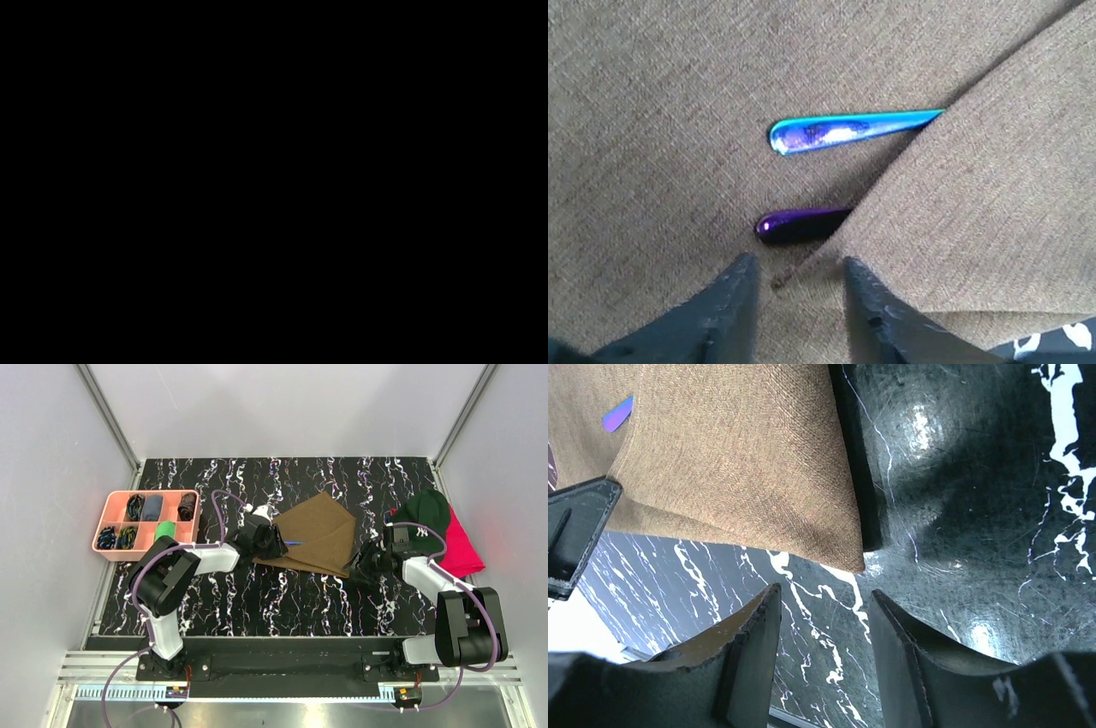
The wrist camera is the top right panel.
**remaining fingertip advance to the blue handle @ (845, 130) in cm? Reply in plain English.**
4.8 cm forward.

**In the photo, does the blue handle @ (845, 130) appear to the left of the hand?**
nope

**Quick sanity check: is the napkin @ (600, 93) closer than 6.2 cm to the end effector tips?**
nope

